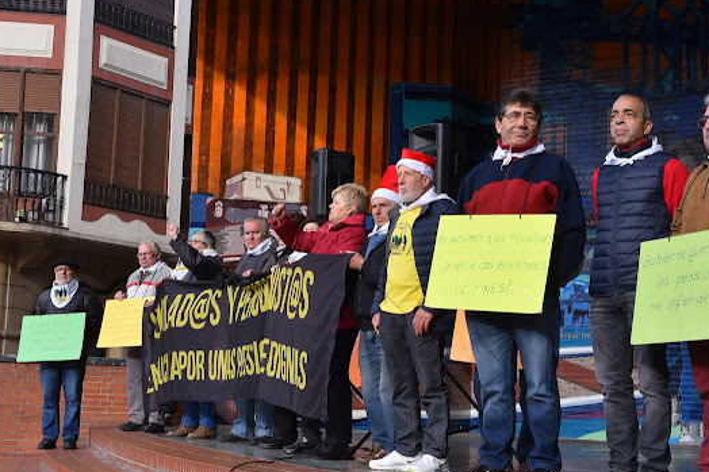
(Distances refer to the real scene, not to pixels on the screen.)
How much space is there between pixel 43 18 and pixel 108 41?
1.25 m

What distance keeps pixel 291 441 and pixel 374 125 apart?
37.2 feet

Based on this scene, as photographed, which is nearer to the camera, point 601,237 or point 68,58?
point 601,237

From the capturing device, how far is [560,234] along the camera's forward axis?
15.1 feet

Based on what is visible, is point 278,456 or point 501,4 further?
point 501,4

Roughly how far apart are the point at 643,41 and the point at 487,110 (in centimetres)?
252

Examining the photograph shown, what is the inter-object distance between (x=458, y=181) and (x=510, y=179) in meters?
3.22

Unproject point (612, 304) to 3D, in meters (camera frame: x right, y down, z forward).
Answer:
(1.09, 0.29, 4.57)

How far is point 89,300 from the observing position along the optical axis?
9687 millimetres

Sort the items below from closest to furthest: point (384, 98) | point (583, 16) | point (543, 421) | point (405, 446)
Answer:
point (543, 421), point (405, 446), point (583, 16), point (384, 98)

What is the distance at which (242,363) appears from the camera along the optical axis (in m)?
7.13

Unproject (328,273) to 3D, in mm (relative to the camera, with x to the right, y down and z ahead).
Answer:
(-153, 220, 6256)

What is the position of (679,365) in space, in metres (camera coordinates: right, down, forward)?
(3.30, 1.32, 10.99)

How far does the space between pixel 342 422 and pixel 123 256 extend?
15.0 meters

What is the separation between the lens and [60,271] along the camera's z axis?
381 inches

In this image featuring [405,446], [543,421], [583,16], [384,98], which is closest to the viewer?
[543,421]

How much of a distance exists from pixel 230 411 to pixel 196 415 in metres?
3.08

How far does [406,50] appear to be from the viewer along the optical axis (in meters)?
17.4

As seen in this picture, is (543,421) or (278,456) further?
(278,456)

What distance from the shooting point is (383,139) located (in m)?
17.9

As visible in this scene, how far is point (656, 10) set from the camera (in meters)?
12.6

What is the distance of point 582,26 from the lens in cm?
1336

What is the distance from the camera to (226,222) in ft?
63.2
